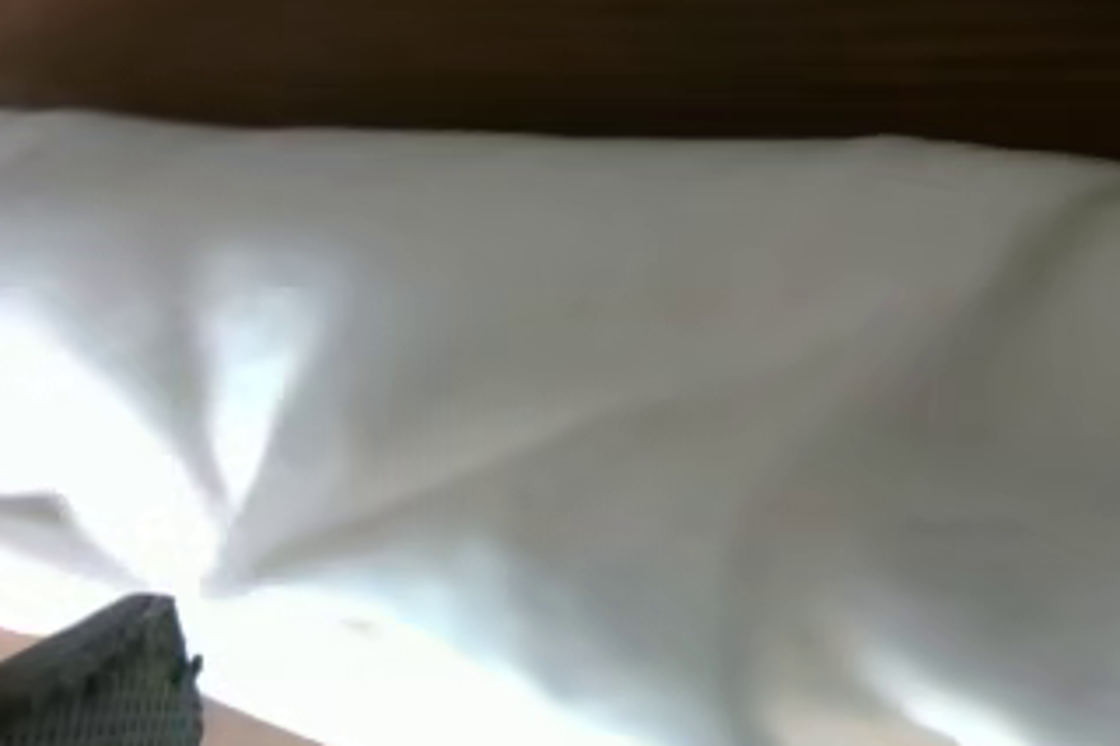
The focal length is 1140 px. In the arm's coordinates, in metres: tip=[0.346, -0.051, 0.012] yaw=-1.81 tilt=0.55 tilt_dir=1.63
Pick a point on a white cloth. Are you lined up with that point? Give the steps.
White cloth: at (757, 495)
Going straight down, the gripper lands at: (719, 658)
Error right in the picture ≈ 0.001 m
Error up in the picture ≈ 0.017 m
Picture right, in the arm's axes = (cos(yaw), sin(yaw)) = (cos(-1.81), sin(-1.81)) = (-0.237, -0.972)
Picture up, in the arm's axes = (-sin(yaw), cos(yaw)) = (0.972, -0.237)
Move = error right × picture right + error up × picture up = 0.001 × (-0.237, -0.972) + 0.017 × (0.972, -0.237) = (0.016, -0.005) m
Goal = tip + move = (0.346, -0.051) + (0.016, -0.005) = (0.362, -0.056) m
Length of the move = √(0.016² + (-0.005)²) = 0.017 m
Lined up (within 0.02 m)? 0.017 < 0.02, so yes
